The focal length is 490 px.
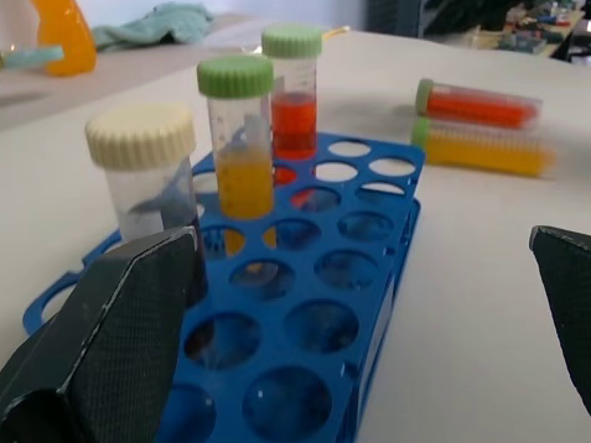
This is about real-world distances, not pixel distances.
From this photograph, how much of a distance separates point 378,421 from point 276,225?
0.10 m

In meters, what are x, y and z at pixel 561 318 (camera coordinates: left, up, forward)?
(-0.051, -0.019, 0.091)

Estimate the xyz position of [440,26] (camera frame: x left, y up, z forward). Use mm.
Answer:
(-125, 168, 405)

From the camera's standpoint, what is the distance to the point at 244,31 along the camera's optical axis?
789mm

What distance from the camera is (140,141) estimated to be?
156 millimetres

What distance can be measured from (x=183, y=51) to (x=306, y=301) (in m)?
0.61

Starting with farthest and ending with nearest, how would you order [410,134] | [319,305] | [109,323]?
[410,134]
[319,305]
[109,323]

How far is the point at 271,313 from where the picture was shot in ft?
0.61

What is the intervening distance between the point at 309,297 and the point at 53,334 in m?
0.13

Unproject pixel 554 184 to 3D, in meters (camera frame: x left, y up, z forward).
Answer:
(-0.186, 0.026, 0.339)

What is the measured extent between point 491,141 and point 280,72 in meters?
0.18

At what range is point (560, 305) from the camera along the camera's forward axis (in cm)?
9.1

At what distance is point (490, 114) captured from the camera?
43.3cm

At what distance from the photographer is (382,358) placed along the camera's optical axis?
21.2 centimetres

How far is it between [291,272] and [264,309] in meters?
0.03

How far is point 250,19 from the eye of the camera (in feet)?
2.83

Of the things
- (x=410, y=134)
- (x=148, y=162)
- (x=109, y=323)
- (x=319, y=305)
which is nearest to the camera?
(x=109, y=323)

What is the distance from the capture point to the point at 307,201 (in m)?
0.27

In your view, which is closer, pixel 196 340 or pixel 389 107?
pixel 196 340

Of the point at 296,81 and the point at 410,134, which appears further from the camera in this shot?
the point at 410,134

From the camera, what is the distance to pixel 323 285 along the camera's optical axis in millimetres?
199

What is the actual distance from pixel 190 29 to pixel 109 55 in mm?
128
